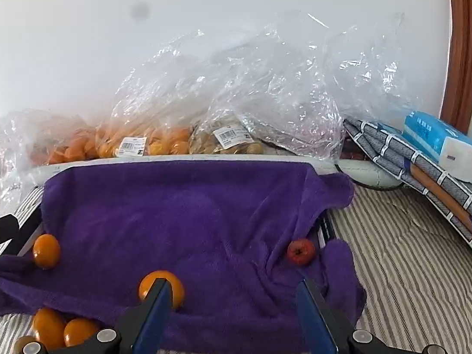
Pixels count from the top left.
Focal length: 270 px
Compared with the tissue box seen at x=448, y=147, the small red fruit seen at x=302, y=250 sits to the left in the photo.
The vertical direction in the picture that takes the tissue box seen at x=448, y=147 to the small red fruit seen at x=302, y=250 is down.
